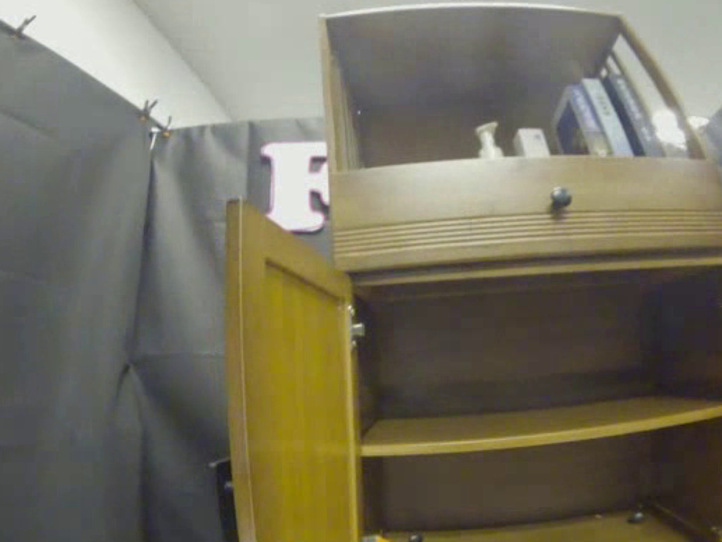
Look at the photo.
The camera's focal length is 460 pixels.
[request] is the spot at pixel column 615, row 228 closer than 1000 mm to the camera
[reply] yes
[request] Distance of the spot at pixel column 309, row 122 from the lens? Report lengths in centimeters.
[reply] about 163.7 cm
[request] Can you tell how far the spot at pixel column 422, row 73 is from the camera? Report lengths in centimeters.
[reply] about 100.5 cm
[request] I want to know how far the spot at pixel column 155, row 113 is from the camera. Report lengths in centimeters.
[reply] about 174.2 cm
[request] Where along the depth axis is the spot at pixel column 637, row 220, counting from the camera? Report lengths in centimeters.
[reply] about 53.6 cm
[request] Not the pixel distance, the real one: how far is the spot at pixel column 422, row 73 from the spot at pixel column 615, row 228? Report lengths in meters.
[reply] about 0.697 m
